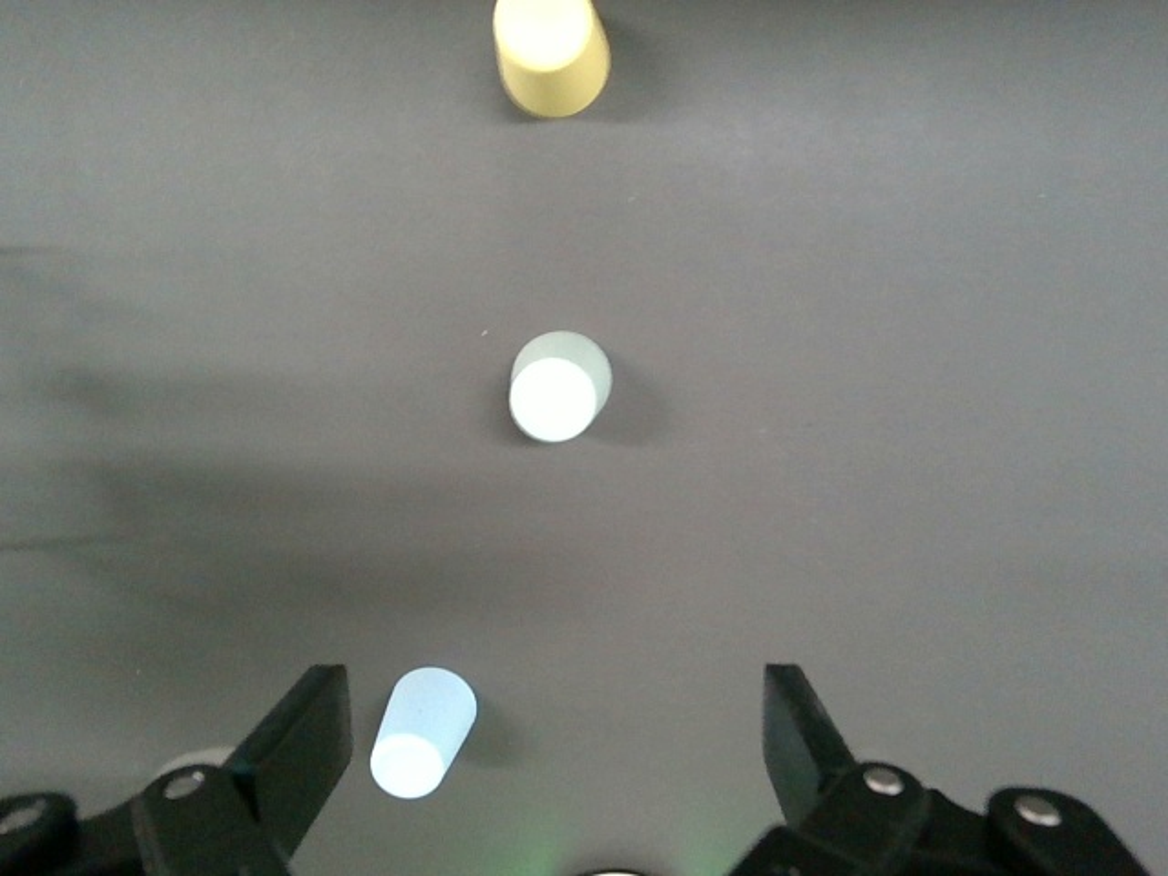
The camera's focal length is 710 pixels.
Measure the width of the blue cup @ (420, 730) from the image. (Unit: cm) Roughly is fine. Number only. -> 7
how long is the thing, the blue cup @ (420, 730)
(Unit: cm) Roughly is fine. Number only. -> 10
